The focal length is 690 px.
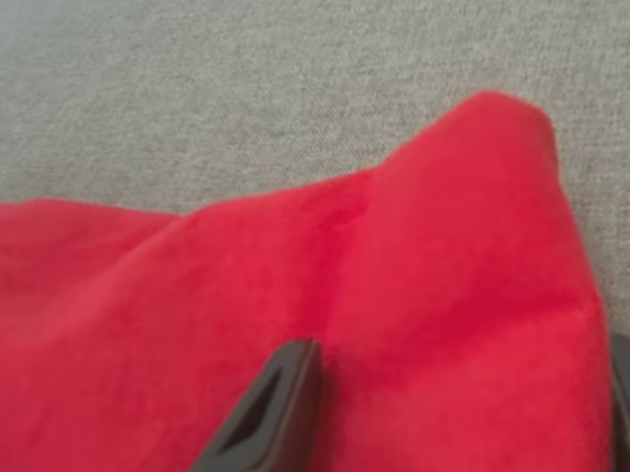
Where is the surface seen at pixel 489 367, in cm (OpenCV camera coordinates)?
(2.4, 1.8, 9.3)

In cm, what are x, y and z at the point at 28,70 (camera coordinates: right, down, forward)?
(-10.3, -6.0, 28.6)

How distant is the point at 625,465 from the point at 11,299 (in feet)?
0.356

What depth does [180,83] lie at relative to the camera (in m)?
0.220

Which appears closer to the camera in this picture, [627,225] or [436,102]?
[627,225]

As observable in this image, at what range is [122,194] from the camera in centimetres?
19.8

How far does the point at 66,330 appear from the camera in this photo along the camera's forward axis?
0.402ft

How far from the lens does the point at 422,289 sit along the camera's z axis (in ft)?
0.332

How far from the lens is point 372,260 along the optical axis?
111 millimetres

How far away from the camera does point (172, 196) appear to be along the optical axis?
0.186 metres

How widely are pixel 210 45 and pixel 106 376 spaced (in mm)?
136

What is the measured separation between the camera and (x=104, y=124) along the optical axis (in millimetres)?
228

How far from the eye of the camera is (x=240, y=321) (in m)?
0.118

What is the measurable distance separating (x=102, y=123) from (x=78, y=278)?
0.324 feet

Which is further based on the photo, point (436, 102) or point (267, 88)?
point (267, 88)

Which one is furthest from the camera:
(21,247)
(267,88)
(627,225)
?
(267,88)

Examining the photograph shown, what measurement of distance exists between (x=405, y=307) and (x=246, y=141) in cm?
9.4

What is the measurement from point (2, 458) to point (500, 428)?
0.076 meters

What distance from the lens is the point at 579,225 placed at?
0.380 ft

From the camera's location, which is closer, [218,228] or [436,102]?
[218,228]

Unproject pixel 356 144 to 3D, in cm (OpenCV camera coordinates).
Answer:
(1.0, -2.1, 16.1)

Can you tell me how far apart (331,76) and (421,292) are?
95mm

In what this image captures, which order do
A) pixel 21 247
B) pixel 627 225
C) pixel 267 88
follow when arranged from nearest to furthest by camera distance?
pixel 627 225
pixel 21 247
pixel 267 88
